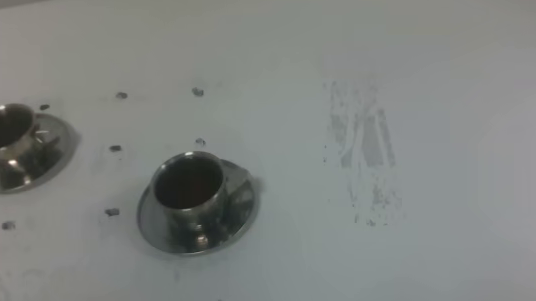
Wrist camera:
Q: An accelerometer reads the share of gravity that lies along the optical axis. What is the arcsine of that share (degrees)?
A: 46°
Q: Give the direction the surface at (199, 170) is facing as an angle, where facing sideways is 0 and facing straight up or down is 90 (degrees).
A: 61°
